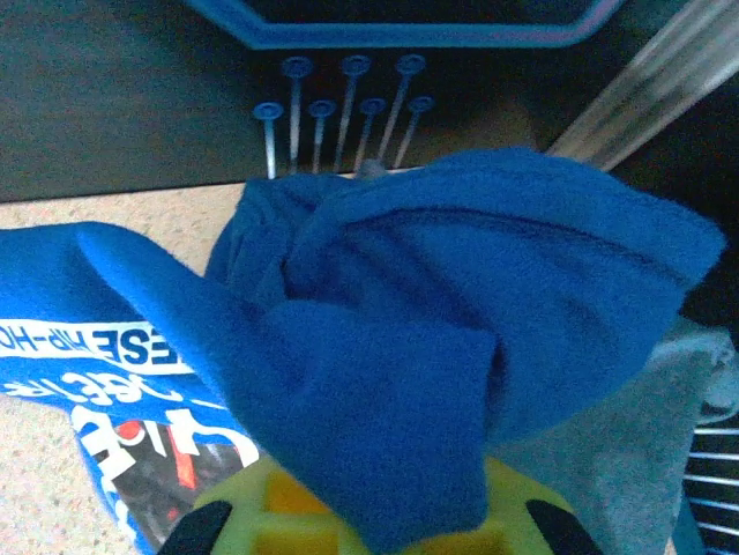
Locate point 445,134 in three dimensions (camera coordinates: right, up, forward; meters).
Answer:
(0.061, 0.122, 0.372)

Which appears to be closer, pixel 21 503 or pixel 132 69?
pixel 132 69

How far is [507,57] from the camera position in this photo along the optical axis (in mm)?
298

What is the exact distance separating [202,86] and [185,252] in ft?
0.434

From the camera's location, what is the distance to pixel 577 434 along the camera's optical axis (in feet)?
0.765

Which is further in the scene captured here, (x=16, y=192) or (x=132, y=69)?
(x=16, y=192)

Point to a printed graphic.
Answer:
(168, 458)

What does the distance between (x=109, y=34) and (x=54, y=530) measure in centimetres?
29.6

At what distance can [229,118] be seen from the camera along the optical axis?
0.303m

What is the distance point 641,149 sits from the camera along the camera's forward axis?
369 mm

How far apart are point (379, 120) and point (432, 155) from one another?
79 mm

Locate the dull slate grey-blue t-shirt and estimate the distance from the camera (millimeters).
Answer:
(629, 463), 226 millimeters

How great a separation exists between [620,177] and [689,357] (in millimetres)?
219

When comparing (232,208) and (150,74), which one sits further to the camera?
(232,208)

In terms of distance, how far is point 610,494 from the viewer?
224mm

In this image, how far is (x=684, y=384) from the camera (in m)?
0.227

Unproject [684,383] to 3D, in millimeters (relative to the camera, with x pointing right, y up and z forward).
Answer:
(159, -51, 228)

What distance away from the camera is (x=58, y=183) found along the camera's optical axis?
0.328 meters

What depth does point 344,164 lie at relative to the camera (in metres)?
0.385
